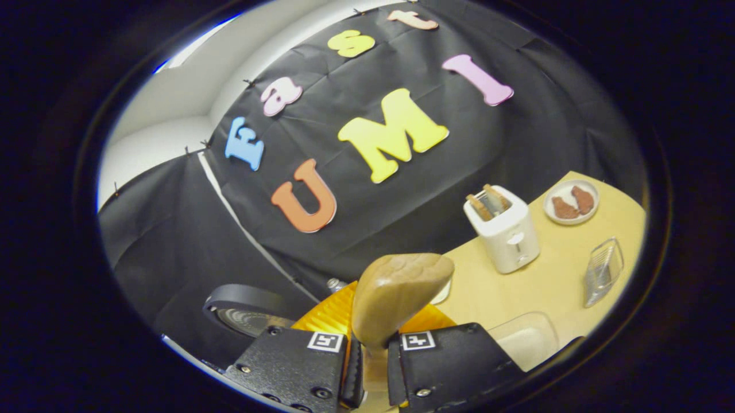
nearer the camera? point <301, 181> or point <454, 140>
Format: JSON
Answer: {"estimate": "point <454, 140>"}
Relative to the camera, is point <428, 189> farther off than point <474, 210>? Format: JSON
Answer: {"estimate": true}
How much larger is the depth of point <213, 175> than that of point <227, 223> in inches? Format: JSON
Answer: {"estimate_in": 5.1}
